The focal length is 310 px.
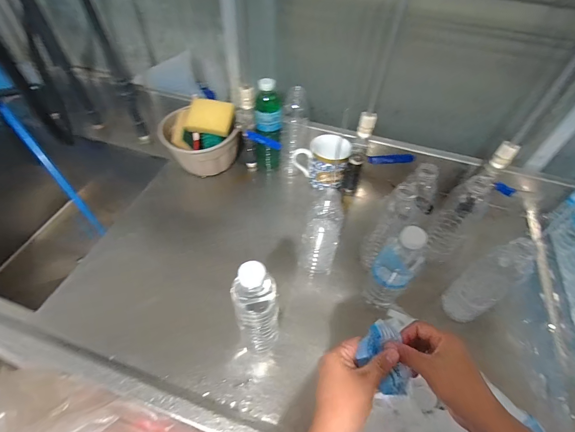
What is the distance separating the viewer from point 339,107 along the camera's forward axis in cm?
84.6

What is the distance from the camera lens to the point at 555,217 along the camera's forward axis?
65.8 cm

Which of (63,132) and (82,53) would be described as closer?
(63,132)

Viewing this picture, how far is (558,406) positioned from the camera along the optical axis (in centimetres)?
45.9

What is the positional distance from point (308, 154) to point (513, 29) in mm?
533

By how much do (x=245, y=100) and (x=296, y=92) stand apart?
106 mm

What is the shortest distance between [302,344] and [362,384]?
208mm

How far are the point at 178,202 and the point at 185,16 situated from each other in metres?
0.471

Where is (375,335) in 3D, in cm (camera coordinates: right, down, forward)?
(10.2, 13.9, 36.0)

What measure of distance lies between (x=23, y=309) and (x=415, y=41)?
1.019 metres

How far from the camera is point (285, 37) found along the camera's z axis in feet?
2.436

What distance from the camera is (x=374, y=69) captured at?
790mm

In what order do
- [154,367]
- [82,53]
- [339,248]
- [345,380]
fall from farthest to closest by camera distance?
[82,53], [339,248], [154,367], [345,380]

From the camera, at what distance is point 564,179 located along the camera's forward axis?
634 mm

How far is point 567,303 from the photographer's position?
1.873 feet

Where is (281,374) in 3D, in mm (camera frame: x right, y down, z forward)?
(-10, 251, 491)

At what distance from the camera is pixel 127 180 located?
1.123 meters

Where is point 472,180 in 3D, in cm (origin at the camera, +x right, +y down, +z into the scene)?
(29.4, -5.6, 49.2)

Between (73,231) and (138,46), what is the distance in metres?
0.613

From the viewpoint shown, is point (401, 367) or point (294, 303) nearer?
point (401, 367)

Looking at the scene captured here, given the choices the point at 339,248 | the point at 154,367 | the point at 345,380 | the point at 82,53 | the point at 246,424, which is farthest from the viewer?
the point at 82,53

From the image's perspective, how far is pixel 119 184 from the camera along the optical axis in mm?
1119

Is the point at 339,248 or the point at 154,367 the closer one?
the point at 154,367
